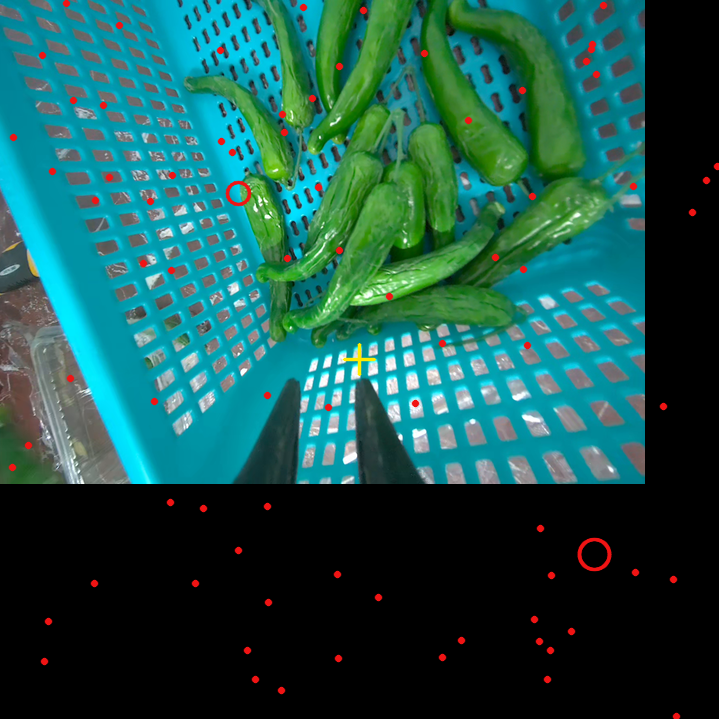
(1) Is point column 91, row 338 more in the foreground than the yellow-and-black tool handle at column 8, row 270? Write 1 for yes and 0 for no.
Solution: 1
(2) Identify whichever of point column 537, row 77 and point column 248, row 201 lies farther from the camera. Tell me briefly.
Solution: The farther one is point column 248, row 201.
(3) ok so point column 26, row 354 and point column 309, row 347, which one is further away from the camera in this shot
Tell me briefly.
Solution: Point column 26, row 354 is the farther one.
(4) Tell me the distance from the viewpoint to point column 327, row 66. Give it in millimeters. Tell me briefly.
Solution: 154 mm or so.
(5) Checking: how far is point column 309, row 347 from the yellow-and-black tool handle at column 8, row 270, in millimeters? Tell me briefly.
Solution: 307 mm or so.
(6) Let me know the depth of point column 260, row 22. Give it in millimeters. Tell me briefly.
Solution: Somewhere near 176 mm.
